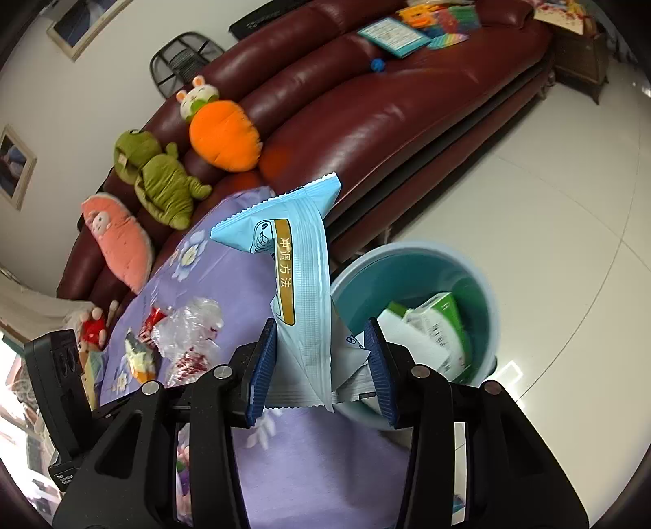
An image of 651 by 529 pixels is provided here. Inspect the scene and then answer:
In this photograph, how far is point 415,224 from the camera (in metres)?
0.86

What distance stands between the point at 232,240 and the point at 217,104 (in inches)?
38.20

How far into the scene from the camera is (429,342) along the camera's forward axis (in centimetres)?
33.2

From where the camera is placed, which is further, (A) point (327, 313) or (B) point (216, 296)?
(B) point (216, 296)

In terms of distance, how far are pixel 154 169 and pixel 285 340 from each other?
0.98 m

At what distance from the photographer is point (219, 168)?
2.861ft

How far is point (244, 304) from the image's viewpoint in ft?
1.10

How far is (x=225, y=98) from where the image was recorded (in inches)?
33.15

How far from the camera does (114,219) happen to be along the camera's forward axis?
83.3cm

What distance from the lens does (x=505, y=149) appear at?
2.520 ft

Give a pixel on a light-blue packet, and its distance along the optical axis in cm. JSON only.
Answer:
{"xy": [301, 277], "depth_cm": 9.9}

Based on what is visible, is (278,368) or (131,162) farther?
(131,162)

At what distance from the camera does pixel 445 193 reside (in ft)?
2.77

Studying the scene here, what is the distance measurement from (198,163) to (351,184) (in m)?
0.70

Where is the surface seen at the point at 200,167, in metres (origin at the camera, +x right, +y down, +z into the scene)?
(-0.504, -0.397, 0.903)

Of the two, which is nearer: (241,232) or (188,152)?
(241,232)

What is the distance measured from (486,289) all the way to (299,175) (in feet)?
1.66

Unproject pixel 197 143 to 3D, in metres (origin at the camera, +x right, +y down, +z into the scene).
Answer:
(-0.483, -0.463, 0.804)
